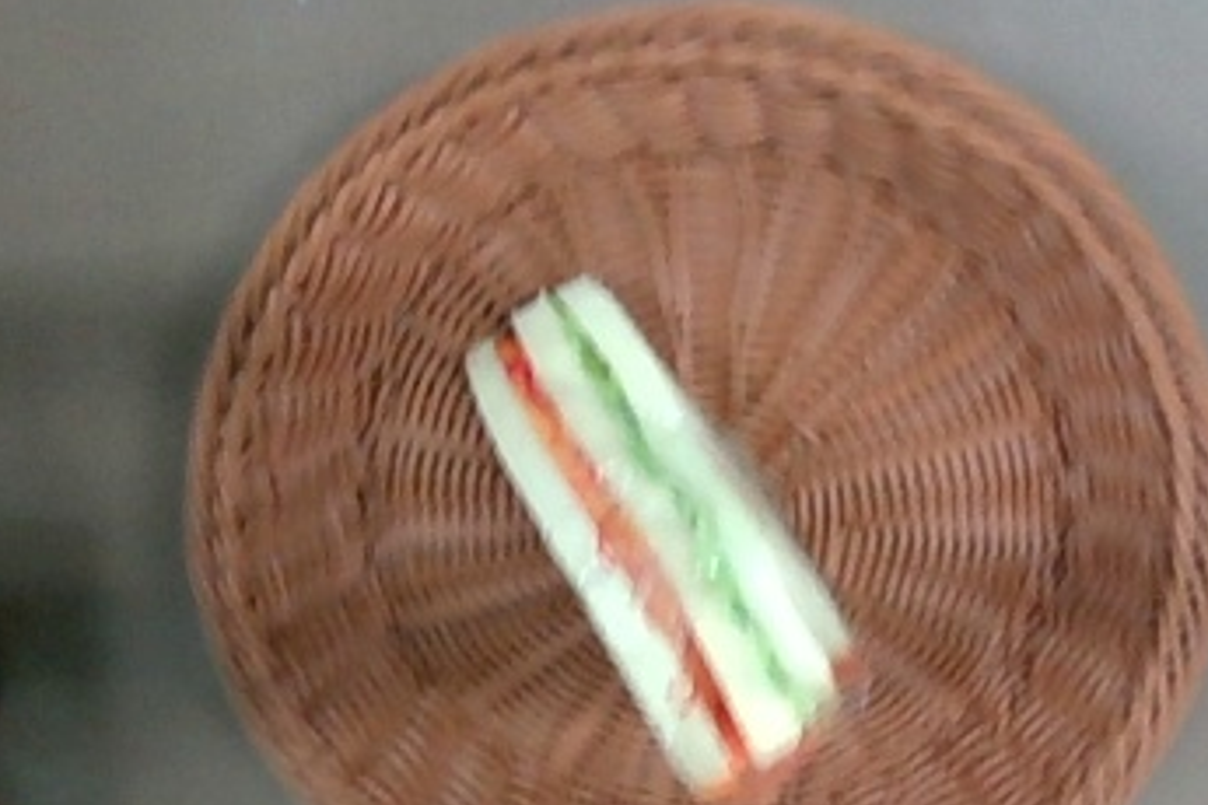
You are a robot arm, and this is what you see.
Input: Scanned at equal distance, which of the sandwich near (663,533) or the basket near (337,603) would fill more pixels of a time-of-flight sensor's image?
Output: The basket.
Input: For the part of the basket near (337,603) to be kept by the crop, which half of the frame should be trimmed off, left or right?
Output: Right.
